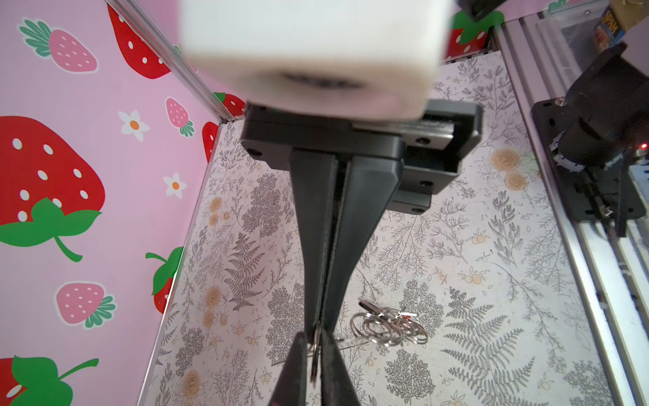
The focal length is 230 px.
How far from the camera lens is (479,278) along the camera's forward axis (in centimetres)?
33.1

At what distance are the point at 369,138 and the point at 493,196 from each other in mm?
380

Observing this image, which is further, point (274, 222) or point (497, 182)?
point (274, 222)

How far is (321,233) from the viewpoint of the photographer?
3.82 inches

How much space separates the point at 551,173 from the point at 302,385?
18.67 inches

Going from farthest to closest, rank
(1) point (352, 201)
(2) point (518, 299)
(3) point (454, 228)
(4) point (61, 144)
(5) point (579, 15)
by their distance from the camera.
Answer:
(5) point (579, 15) > (4) point (61, 144) > (3) point (454, 228) > (2) point (518, 299) > (1) point (352, 201)

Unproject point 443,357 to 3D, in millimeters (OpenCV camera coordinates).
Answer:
(178, 185, 312)

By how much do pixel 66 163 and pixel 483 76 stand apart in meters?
0.79

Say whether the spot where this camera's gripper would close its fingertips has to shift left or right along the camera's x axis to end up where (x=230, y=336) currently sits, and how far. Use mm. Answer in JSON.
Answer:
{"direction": "left", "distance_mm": 162}

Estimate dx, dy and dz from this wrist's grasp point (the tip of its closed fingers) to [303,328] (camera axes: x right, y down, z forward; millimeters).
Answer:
(-20, 134, 300)

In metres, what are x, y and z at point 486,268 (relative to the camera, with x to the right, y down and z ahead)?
(0.252, 0.075, 0.333)

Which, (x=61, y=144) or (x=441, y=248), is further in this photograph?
(x=61, y=144)

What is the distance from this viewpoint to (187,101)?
63.9cm

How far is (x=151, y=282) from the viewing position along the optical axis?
0.52 metres

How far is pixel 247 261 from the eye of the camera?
1.595 feet

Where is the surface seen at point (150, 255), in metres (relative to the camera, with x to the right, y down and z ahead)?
(-0.376, 0.090, 0.520)

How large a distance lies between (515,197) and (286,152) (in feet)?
1.35

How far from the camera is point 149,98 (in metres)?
0.54

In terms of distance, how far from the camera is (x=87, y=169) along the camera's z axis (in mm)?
427

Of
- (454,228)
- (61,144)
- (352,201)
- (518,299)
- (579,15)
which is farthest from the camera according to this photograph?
(579,15)

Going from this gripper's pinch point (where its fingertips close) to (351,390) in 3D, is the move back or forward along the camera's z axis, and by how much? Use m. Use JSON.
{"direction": "back", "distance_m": 0.030}

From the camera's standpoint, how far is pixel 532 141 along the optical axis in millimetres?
373

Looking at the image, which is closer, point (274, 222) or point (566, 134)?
point (566, 134)

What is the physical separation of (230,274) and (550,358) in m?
0.52

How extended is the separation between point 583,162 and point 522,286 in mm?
184

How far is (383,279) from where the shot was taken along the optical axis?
37.7 centimetres

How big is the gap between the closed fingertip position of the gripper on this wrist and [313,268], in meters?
0.03
